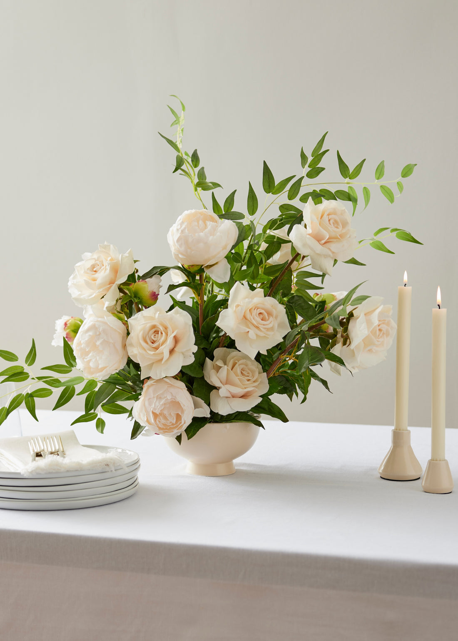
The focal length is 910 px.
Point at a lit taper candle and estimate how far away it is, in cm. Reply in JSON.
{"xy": [402, 355], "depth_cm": 147.9}
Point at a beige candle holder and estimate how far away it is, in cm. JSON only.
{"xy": [400, 459], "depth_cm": 148.4}
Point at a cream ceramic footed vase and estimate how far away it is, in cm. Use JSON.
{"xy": [215, 447], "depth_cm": 145.1}
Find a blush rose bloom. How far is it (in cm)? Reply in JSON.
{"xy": [366, 336], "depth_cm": 135.5}
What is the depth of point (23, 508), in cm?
132.2
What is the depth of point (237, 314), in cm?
132.7
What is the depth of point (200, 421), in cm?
142.3
